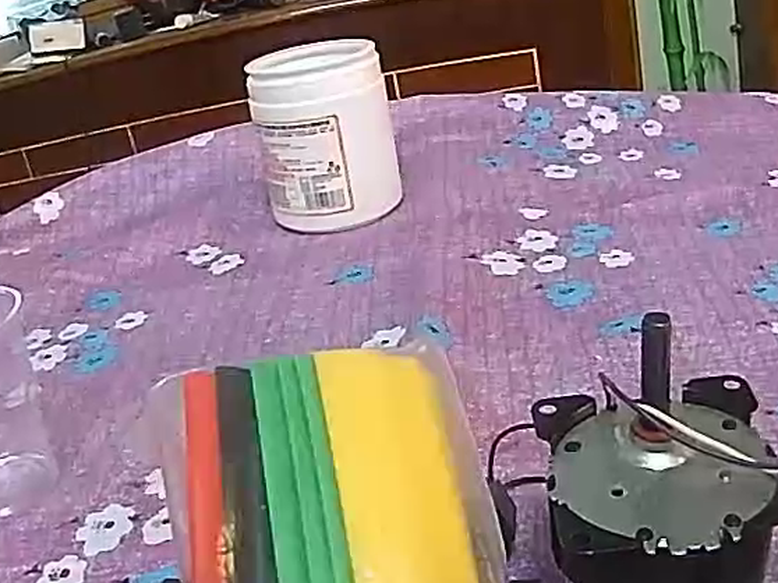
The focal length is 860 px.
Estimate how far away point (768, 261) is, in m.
0.392
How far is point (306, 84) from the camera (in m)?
0.482
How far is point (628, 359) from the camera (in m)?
0.333
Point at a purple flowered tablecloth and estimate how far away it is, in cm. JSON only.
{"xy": [636, 222], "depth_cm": 46.1}
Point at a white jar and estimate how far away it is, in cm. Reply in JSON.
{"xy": [322, 138], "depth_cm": 49.3}
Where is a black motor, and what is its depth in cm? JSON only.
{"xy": [650, 543], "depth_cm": 17.5}
